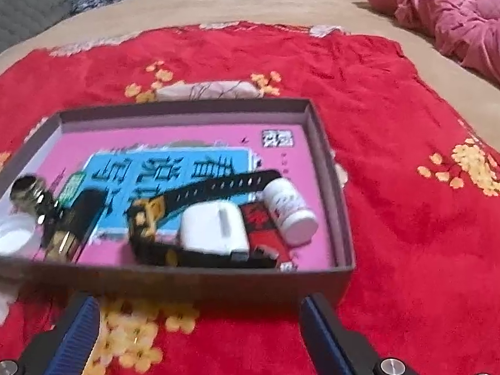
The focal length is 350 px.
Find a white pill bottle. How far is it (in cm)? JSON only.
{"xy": [296, 221], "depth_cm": 22.0}
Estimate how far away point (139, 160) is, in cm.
33.4
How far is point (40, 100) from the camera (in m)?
0.487
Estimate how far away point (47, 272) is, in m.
0.216
